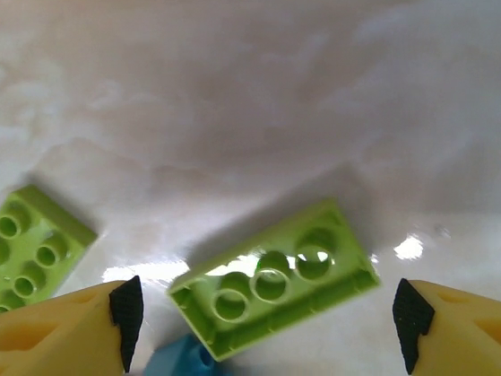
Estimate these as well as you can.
Q: How far to the left or right of where the gripper is pointing is the lime green lego near (305, 264)? I need it in centimeters. Return JSON. Positive means left.
A: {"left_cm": -1.3}
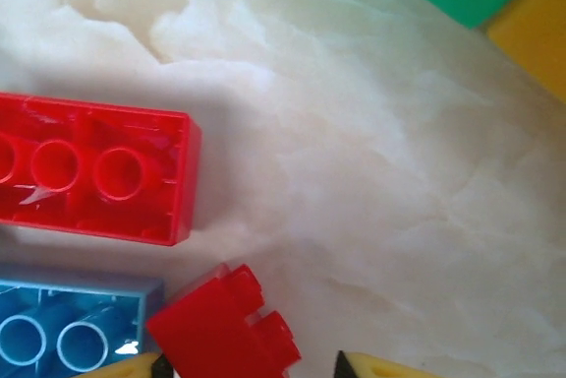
Q: How far to the left or right of where the gripper is pointing is the blue lego near (21, 329)? I need it in centimeters. Return JSON. Count left as positive.
A: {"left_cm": 6.2}
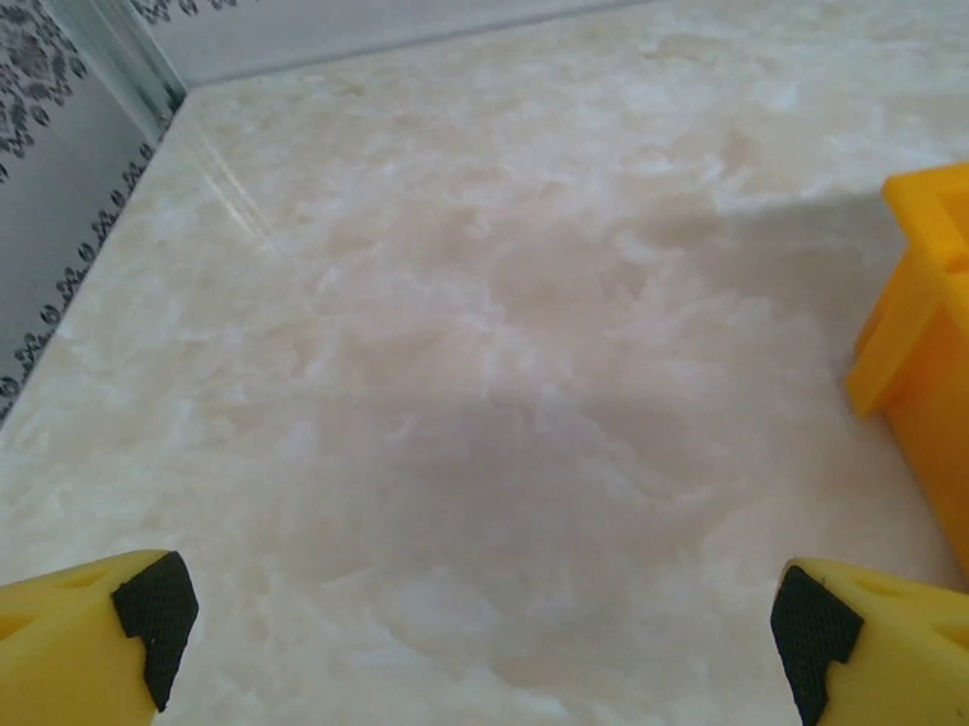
Q: How far to the left or right of where the gripper is pointing is the orange bin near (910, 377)? I need it in centimeters. Return JSON. Count left as positive.
A: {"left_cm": -13.5}
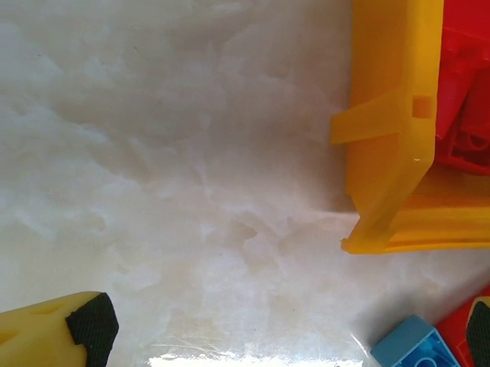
Q: How far to the left or right of where the gripper is pointing is the blue brick? I need it in centimeters. Return JSON. Positive means left.
A: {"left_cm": -6.2}
